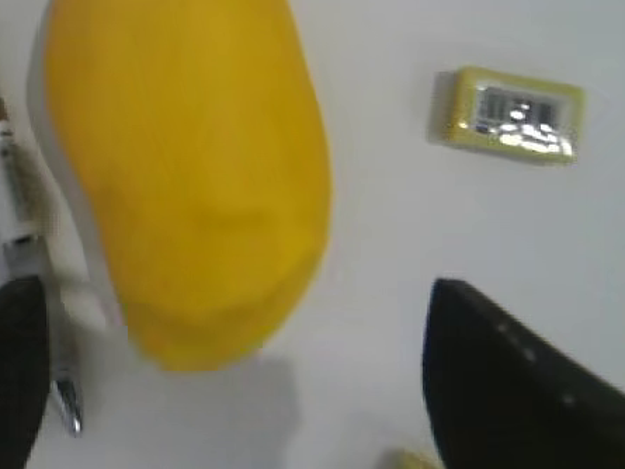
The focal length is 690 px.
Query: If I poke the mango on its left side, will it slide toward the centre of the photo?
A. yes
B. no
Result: A.
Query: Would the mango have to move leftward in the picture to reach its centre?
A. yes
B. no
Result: B.
